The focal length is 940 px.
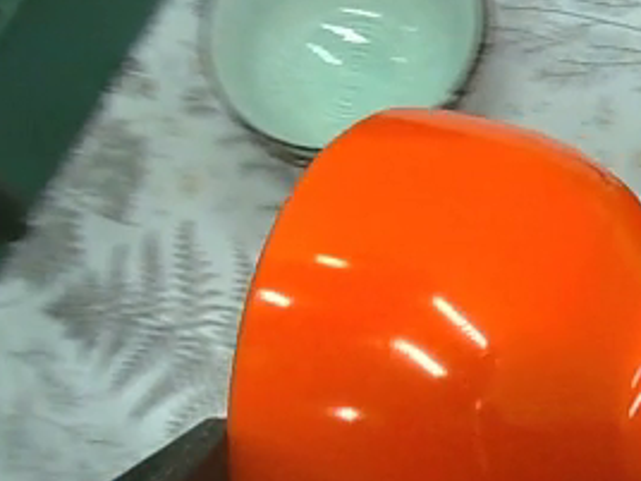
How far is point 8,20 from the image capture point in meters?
0.441

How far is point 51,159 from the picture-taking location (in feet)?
1.660

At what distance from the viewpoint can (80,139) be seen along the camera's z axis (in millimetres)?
517

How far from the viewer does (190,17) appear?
1.681 ft

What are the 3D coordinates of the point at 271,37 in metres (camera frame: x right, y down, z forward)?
(-0.019, -0.085, 0.413)

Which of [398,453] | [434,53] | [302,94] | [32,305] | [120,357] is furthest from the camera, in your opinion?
[32,305]

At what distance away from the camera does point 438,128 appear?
0.512ft

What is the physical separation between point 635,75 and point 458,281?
305mm

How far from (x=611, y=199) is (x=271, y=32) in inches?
11.16

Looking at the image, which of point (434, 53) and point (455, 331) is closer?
point (455, 331)

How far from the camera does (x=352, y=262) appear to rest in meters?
0.138

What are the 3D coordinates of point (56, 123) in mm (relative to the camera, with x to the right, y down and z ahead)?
(-128, -57, 497)

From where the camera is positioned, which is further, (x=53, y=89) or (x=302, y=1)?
(x=53, y=89)

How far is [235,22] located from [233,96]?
3.6 cm

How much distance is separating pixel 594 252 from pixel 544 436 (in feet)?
0.097

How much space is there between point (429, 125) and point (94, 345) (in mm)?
350

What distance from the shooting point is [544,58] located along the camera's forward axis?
423mm

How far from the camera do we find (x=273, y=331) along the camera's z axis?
13.7 centimetres

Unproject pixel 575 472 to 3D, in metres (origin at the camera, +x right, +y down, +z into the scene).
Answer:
(0.036, 0.033, 0.128)

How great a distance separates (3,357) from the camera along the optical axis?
49.6cm

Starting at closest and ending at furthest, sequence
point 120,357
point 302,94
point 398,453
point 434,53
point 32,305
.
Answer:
1. point 398,453
2. point 434,53
3. point 302,94
4. point 120,357
5. point 32,305

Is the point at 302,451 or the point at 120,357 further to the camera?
the point at 120,357

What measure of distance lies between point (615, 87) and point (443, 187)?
29.0 cm
